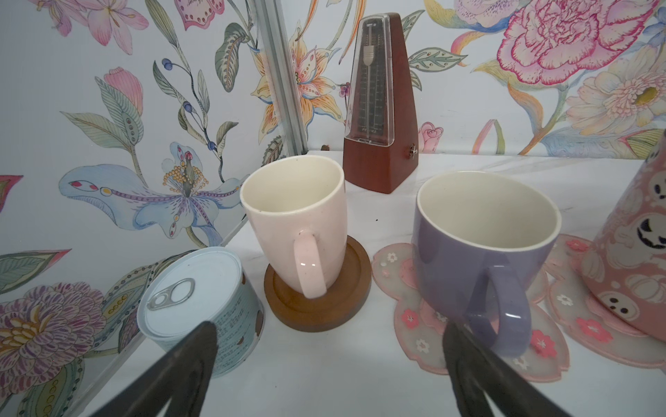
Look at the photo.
- If you measured straight from the surface at [61, 308] to the lavender cup seen at [479, 252] with a ruler, what would you get?
- 356 mm
- If you measured straight from the surface at [449, 394] to the brown disc seen at [335, 303] with a ruler, what would you get?
- 99 mm
- If you measured straight from the pale-blue can seen at [202, 303] to the surface at [347, 267] with a ruler, what would you get?
- 130 mm
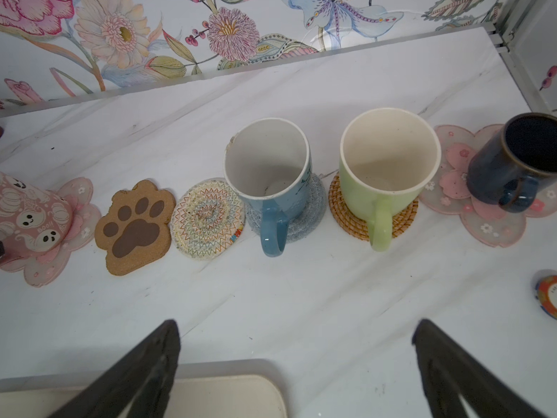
- If you measured straight from the pink flower coaster seen at [80, 202] to the surface at [150, 225] with a ruler, what would you get?
- 140 mm
- If you measured straight from the bare cream woven round seen at [207, 218] to the grey woven round seen at [310, 217] with a ruler, what would you get?
- 138 mm
- If you measured straight from the paw print coaster seen at [135, 226] to the pink ghost-print mug seen at [17, 211] with a ruler, what would you get?
- 124 mm
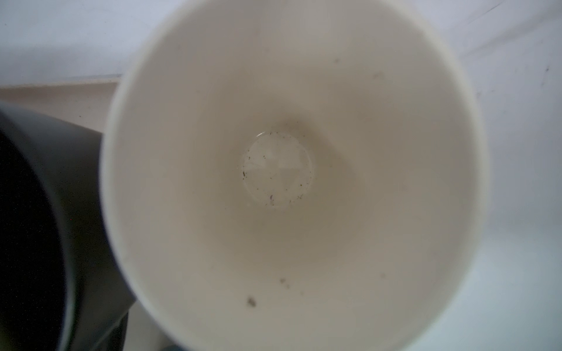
- If you measured straight from the surface at [480, 59] to the surface at [288, 278] with a ruler, what would you get?
- 203 mm
- If you measured straight from the surface at [76, 40] to the surface at [121, 332] with a ruler, what would you get?
- 193 mm
- If you measured straight from the surface at [92, 115] to the surface at [495, 220] with a ruler, what would you get?
- 308 mm
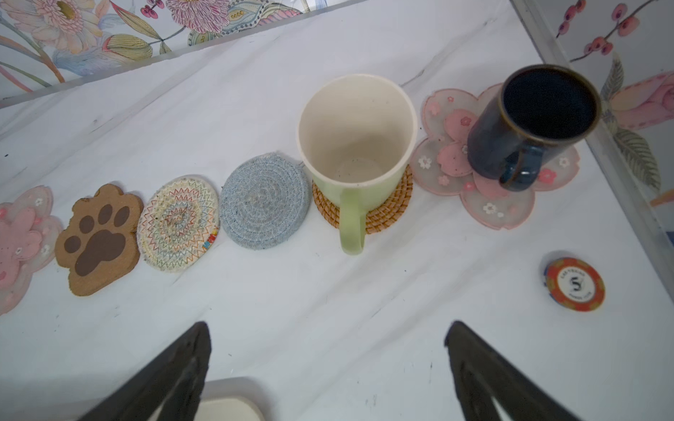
- If you measured straight from the coiled tan rattan round seen at [390, 213] to the translucent pink flower coaster seen at [493, 206] with a ruler, what would you get?
- 98 mm
- If you measured straight from the surface at [436, 130] to the surface at [403, 161] with a ruler, what would you get?
- 145 mm
- If you measured straight from the surface at [287, 98] to the surface at [391, 86] with a ruler, what would you get?
- 183 mm
